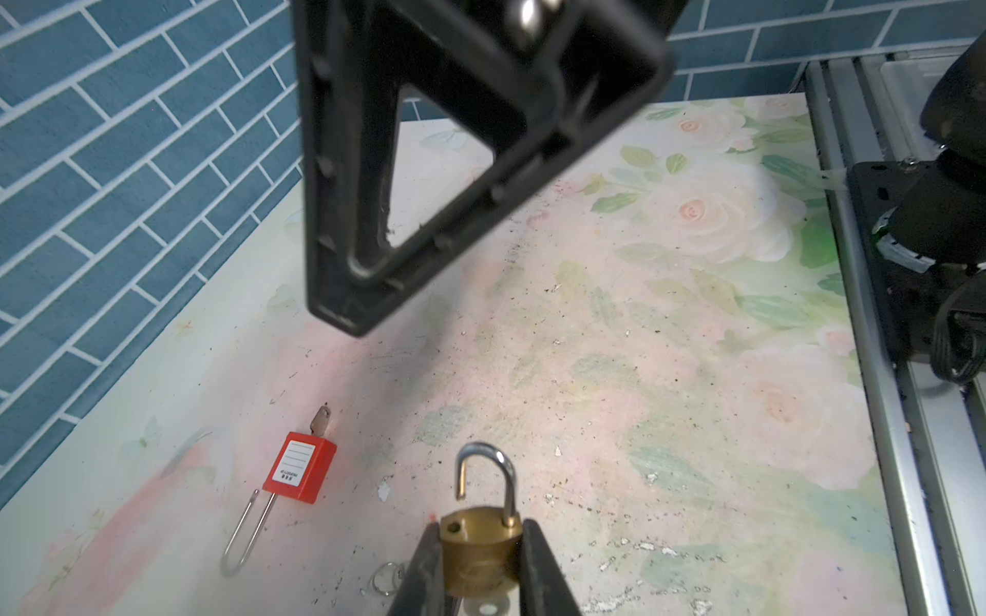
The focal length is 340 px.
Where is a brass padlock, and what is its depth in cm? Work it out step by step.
Position in the image: (480, 531)
Edge pixels: (440, 520), (520, 520)
Span in pixels = 520 - 440 = 80 px
Physical span ~ 2.1 cm
Depth = focal length * physical span / span in pixels = 340 * 2.1 / 80 = 8.9 cm
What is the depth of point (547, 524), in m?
0.232
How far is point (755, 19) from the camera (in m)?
0.426
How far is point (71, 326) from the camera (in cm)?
40.2
